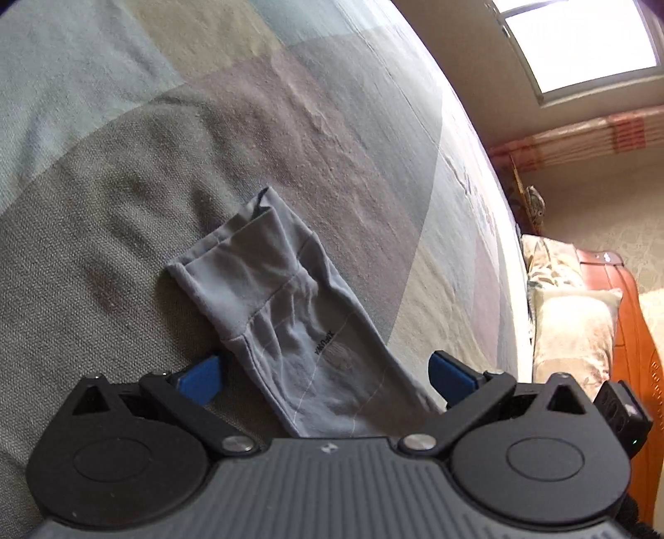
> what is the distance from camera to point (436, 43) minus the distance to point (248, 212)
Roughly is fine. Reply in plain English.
Seen from the camera, point (436, 43) lies further off than point (248, 212) by about 1314 mm.
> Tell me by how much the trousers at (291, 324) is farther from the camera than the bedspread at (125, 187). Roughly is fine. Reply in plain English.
Taking the bedspread at (125, 187) as the reference, the trousers at (291, 324) are farther away by 59 mm.
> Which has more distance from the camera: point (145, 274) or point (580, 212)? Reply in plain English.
Between point (580, 212) and point (145, 274), the more distant from the lens is point (580, 212).
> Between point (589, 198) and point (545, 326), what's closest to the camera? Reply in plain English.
The nearer to the camera, of point (589, 198) and point (545, 326), is point (545, 326).
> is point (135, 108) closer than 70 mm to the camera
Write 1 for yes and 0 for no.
0
